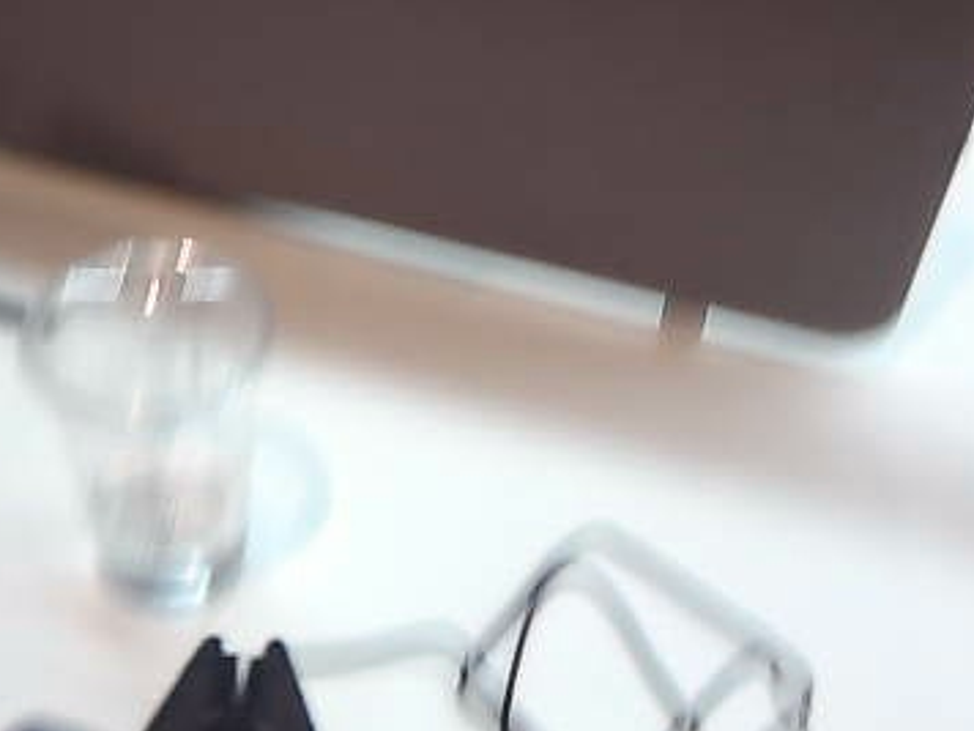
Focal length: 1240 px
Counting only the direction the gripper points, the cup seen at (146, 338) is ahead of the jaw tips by 30.8 centimetres.
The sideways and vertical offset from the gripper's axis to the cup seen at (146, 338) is 8.0 centimetres to the left and 20.3 centimetres down.
